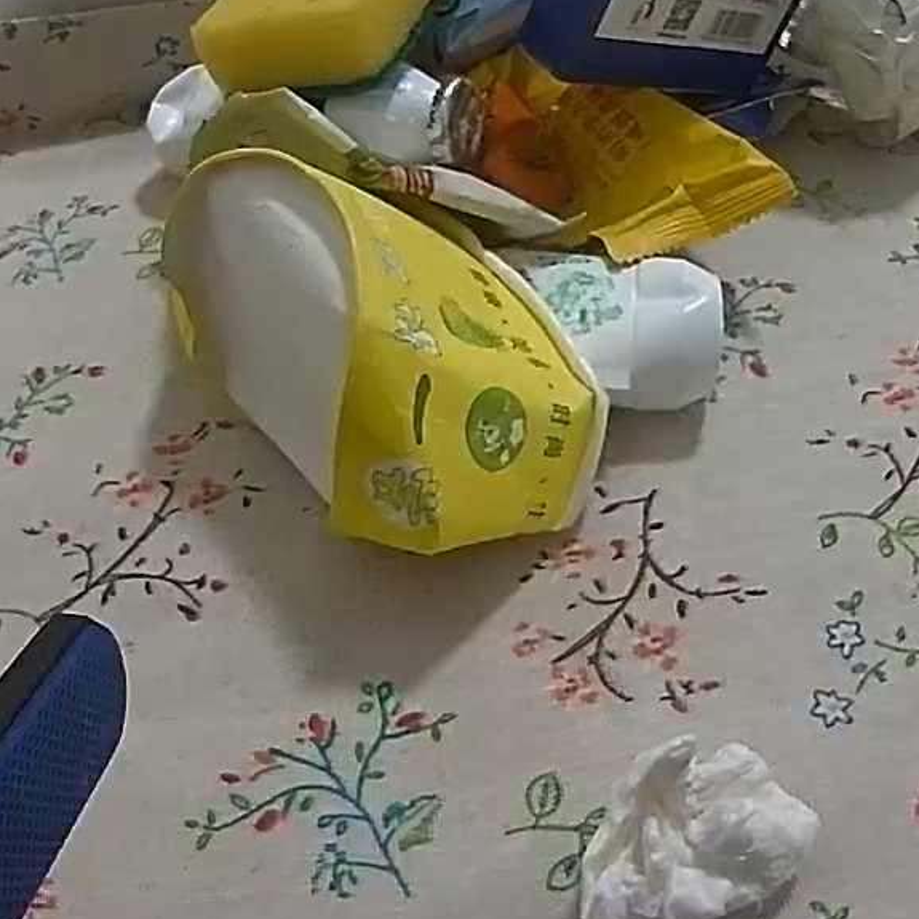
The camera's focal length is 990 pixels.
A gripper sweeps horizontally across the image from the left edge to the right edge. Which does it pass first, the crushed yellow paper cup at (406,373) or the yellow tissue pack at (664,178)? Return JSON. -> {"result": "the crushed yellow paper cup"}
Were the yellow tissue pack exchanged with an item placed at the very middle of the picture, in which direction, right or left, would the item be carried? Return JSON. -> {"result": "right"}
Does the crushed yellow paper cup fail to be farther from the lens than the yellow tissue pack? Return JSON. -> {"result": "yes"}
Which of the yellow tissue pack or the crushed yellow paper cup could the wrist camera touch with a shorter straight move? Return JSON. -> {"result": "the crushed yellow paper cup"}
